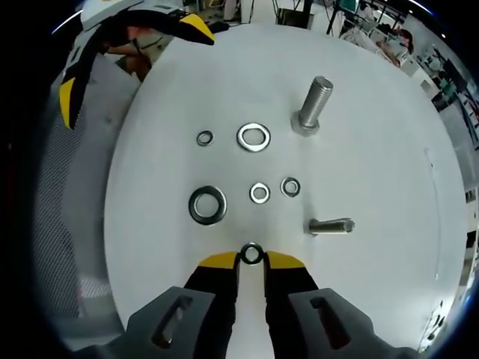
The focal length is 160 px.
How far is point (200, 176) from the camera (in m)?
0.15
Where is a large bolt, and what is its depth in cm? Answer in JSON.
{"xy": [304, 123], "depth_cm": 14.8}
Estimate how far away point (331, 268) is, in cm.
12.0
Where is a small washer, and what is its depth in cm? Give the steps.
Location: (262, 186)
Edge pixels: (259, 182), (259, 203)
Span in pixels = 203 - 182 = 21 px
True span ≈ 1.9 cm
Distance = focal length × true span / span in pixels = 160 × 1.9 / 21 = 14.5 cm
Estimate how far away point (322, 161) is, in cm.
15.1
